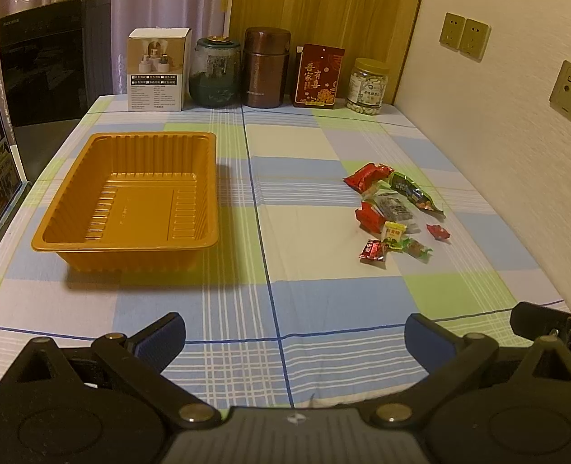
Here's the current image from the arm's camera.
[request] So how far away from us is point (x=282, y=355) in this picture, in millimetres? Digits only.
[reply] 324
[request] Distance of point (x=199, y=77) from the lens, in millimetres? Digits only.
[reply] 721
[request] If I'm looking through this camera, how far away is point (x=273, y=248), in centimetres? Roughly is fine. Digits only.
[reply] 44
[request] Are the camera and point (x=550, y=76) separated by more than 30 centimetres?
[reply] yes
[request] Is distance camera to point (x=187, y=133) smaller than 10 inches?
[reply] no
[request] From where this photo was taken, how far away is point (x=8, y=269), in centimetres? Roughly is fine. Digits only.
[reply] 33
